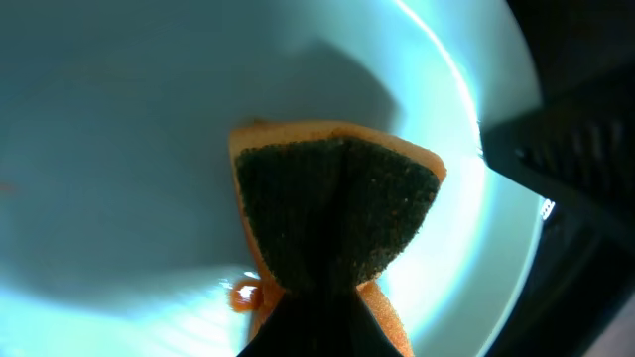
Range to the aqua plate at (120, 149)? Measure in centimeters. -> 8.3 cm, roughly.
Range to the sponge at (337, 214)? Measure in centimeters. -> 7.8 cm, roughly.
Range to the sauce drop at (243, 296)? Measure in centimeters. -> 10.5 cm, roughly.
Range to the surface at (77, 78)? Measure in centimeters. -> 7.7 cm, roughly.
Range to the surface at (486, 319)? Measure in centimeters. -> 14.7 cm, roughly.
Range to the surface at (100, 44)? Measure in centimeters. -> 7.7 cm, roughly.
